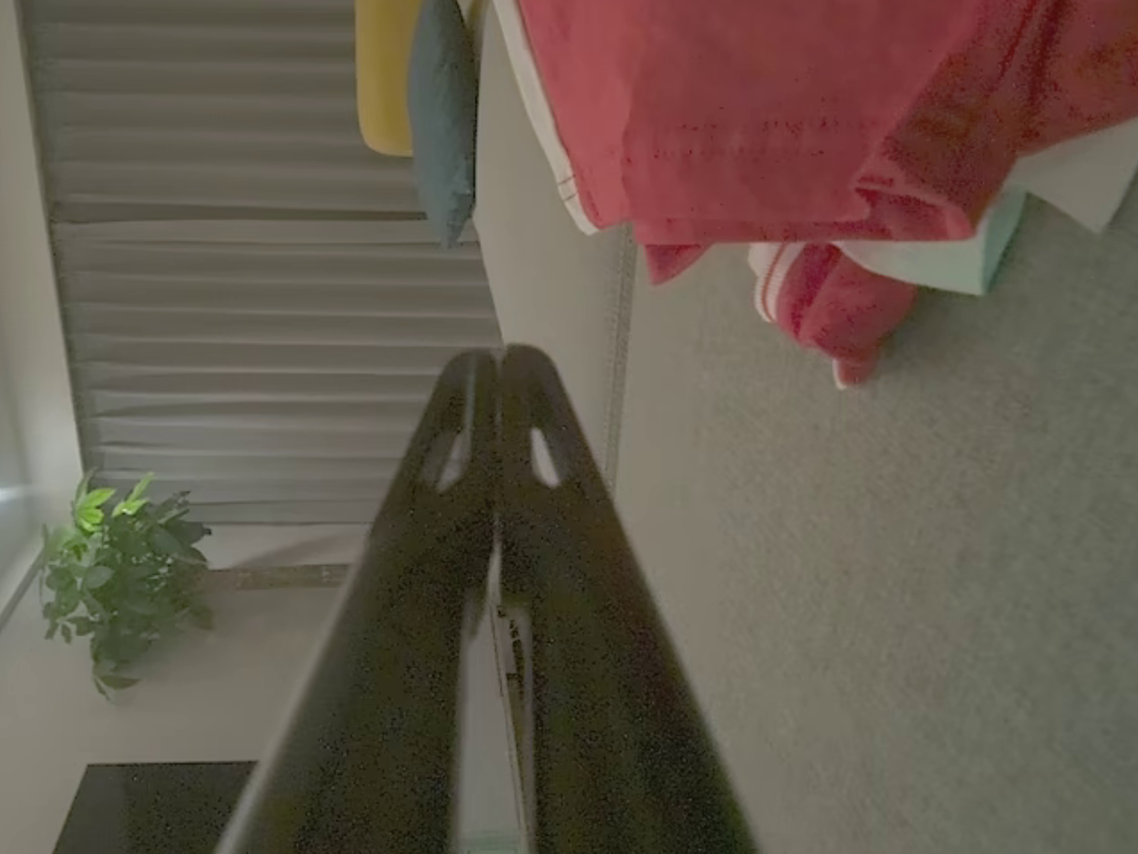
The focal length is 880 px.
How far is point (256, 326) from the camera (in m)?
4.18
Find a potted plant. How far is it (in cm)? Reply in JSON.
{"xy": [118, 577], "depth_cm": 353.8}
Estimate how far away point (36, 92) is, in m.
3.77
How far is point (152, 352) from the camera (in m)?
4.19
